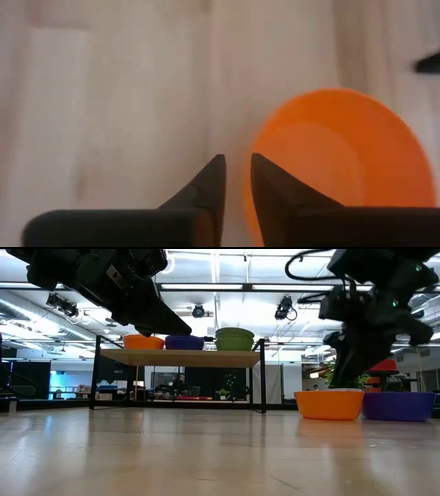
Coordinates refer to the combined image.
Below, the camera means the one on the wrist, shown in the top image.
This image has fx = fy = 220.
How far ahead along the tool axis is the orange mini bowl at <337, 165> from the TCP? Around 4.9cm
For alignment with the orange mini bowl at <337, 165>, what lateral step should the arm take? Right 7.8cm
